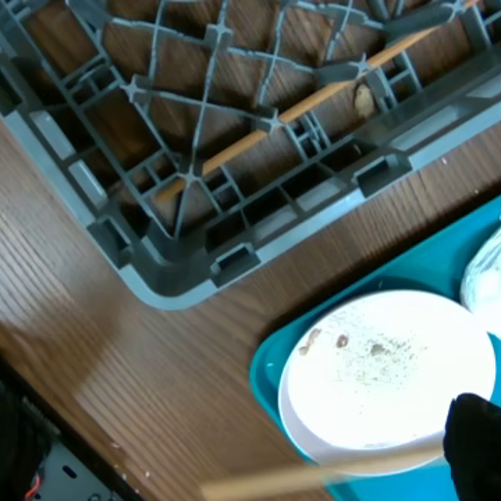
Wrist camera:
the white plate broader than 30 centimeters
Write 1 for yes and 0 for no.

0

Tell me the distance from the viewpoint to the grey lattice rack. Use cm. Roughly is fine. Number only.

30

